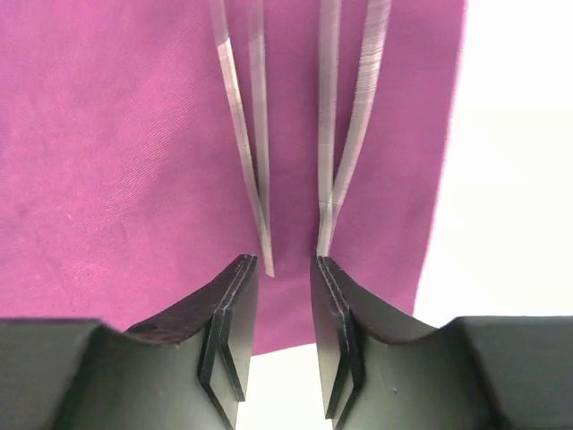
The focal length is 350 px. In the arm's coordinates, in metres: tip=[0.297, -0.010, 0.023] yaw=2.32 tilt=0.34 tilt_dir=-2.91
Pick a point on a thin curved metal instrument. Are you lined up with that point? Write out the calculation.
Thin curved metal instrument: pixel (331, 194)
Where the gripper would land: (272, 236)
Error right in the image ≈ 0.026 m
Error up in the image ≈ 0.021 m
Image right, in the arm's axes = (cos(yaw), sin(yaw)) = (cos(2.32), sin(2.32)) = (-0.681, 0.732)
Image up, in the arm's axes = (-sin(yaw), cos(yaw)) = (-0.732, -0.681)
Move = error right × image right + error up × image up = 0.026 × (-0.681, 0.732) + 0.021 × (-0.732, -0.681) = (-0.033, 0.005) m
New position = tip + move = (0.297, -0.010) + (-0.033, 0.005) = (0.264, -0.005) m
Length of the move = √((-0.033)² + 0.005²) = 0.033 m
Lined up (within 0.02 m)? 0.033 ≥ 0.02, so no
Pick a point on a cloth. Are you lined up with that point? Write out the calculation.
Cloth: pixel (126, 208)
Where the gripper would land: (272, 236)
Error right in the image ≈ -0.059 m
Error up in the image ≈ 0.021 m
Image right, in the arm's axes = (cos(yaw), sin(yaw)) = (cos(2.32), sin(2.32)) = (-0.681, 0.732)
Image up, in the arm's axes = (-sin(yaw), cos(yaw)) = (-0.732, -0.681)
Move = error right × image right + error up × image up = -0.059 × (-0.681, 0.732) + 0.021 × (-0.732, -0.681) = (0.025, -0.057) m
New position = tip + move = (0.297, -0.010) + (0.025, -0.057) = (0.322, -0.067) m
Length of the move = √(0.025² + (-0.057)²) = 0.062 m
Lined up (within 0.02 m)? 0.062 ≥ 0.02, so no
